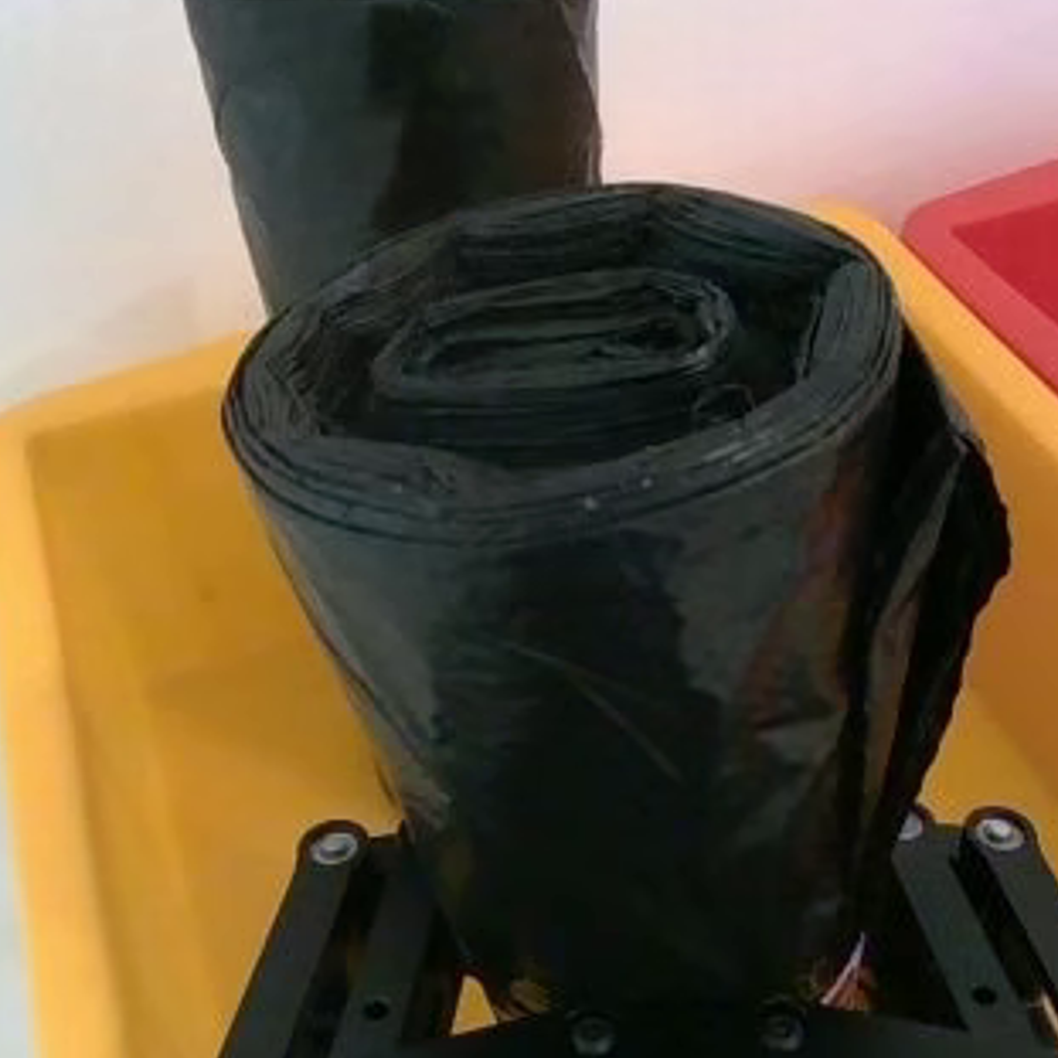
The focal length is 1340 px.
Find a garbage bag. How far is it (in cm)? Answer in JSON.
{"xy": [624, 488], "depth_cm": 8.3}
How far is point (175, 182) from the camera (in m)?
0.239
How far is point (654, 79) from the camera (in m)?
0.268
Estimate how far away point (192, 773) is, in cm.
26.2
